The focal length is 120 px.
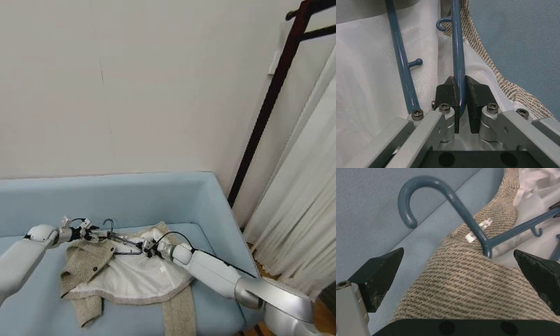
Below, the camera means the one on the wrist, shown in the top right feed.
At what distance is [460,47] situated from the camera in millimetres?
178
